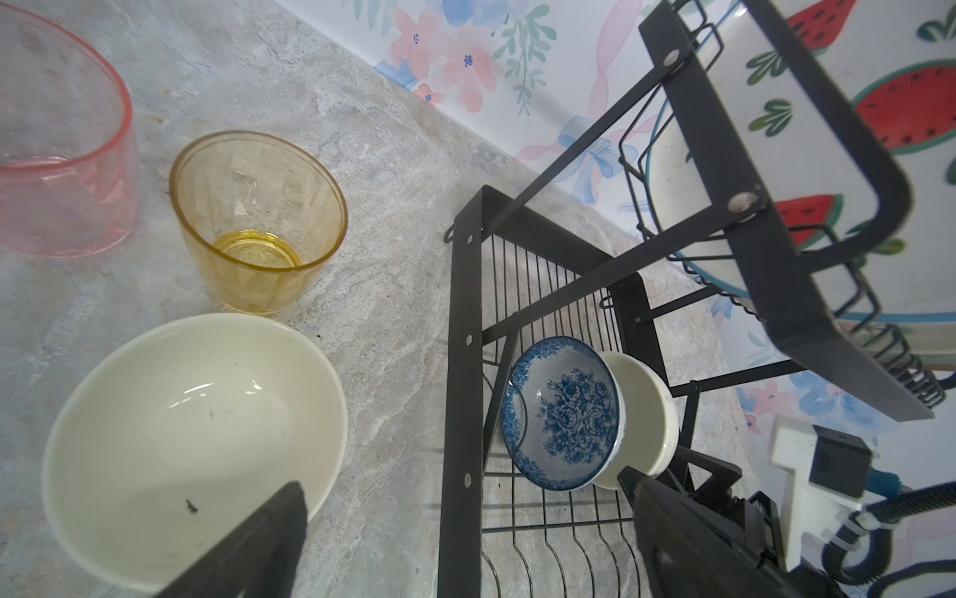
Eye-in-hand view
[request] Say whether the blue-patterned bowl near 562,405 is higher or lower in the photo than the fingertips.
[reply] Higher
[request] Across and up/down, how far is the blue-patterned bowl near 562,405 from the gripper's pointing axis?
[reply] Right 9 centimetres and down 13 centimetres
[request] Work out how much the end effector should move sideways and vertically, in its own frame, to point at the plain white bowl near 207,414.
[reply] Left 16 centimetres and down 6 centimetres
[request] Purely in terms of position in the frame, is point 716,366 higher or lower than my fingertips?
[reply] Higher
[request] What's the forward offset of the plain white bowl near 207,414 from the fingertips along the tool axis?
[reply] 10 centimetres
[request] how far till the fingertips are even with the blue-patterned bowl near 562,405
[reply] 18 centimetres
